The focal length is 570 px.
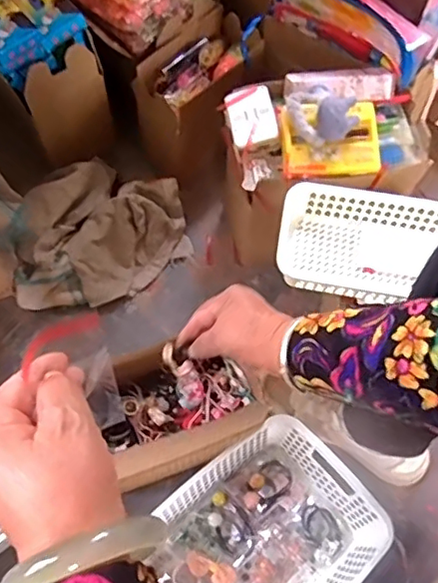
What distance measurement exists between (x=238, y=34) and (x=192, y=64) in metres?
0.10

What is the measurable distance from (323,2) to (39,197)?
1.575ft

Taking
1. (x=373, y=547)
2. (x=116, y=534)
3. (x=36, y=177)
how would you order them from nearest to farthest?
(x=116, y=534)
(x=373, y=547)
(x=36, y=177)

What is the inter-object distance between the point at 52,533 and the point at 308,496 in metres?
0.57

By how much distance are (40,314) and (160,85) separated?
405mm

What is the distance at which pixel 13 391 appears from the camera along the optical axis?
0.923 ft

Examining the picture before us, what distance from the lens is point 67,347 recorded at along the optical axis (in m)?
0.83

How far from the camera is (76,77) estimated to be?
852 millimetres

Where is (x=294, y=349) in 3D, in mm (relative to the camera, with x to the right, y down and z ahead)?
(58, 46, 446)

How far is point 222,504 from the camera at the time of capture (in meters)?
0.71

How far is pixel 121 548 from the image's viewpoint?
9.32 inches

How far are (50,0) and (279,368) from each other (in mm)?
676

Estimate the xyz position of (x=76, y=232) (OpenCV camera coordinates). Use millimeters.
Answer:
(-220, -91, 869)

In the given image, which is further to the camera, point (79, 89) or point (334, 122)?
point (79, 89)

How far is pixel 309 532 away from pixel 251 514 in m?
0.08

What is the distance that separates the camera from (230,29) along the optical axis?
944 mm

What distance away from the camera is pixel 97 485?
0.24 m

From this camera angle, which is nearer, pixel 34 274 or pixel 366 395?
pixel 366 395

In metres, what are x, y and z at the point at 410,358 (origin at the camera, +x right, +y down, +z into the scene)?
(0.123, 0.044, 0.374)

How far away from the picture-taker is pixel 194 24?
904 mm

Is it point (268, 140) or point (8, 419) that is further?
point (268, 140)

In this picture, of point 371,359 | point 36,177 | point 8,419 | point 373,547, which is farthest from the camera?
point 36,177

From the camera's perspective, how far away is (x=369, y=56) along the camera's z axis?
0.79 metres
